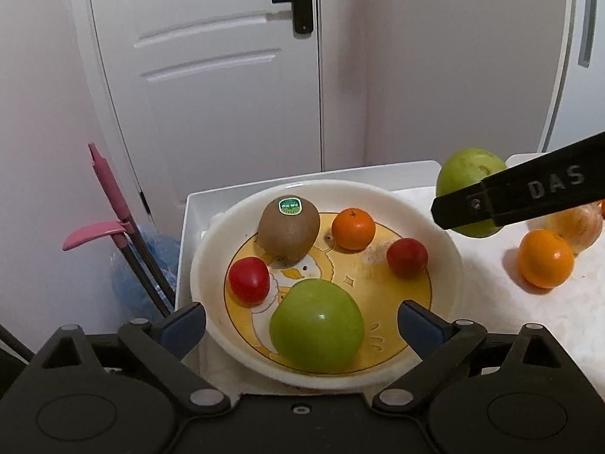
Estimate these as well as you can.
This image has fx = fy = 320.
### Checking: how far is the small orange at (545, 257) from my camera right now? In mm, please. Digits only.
215

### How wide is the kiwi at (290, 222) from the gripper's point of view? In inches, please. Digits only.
1.9

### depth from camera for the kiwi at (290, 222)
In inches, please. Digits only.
10.1

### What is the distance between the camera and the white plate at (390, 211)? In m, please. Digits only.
0.291

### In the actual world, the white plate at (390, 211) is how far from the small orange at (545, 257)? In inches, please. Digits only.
6.0

